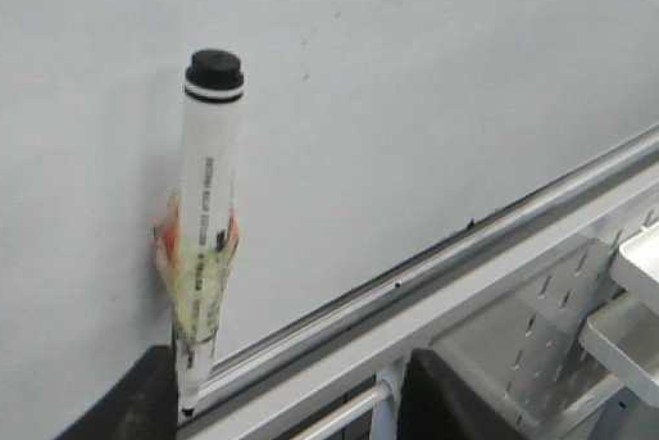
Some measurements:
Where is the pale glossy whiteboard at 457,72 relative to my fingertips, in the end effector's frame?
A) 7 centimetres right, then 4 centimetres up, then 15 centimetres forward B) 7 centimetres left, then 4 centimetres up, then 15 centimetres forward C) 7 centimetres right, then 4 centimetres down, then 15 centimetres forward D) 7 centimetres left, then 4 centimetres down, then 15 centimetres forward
A
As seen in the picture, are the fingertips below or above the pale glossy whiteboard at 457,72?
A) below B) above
A
